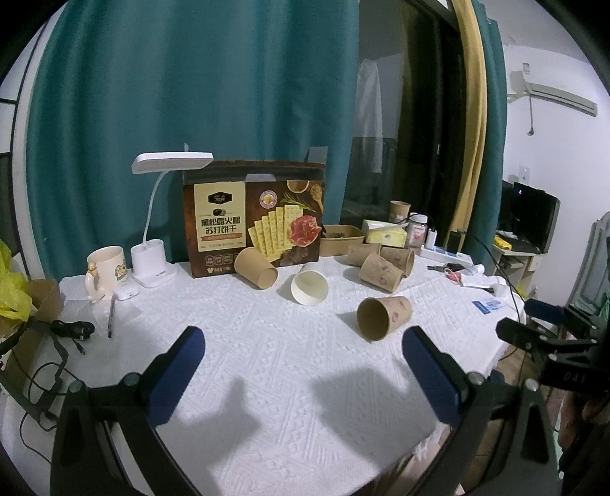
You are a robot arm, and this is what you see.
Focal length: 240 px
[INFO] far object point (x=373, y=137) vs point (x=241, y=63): point (x=373, y=137)
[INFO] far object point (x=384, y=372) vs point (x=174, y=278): point (x=174, y=278)
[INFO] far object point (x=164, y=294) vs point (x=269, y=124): point (x=269, y=124)
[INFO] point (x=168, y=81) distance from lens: 36.0 centimeters
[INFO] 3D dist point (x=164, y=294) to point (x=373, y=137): 149.2 centimeters
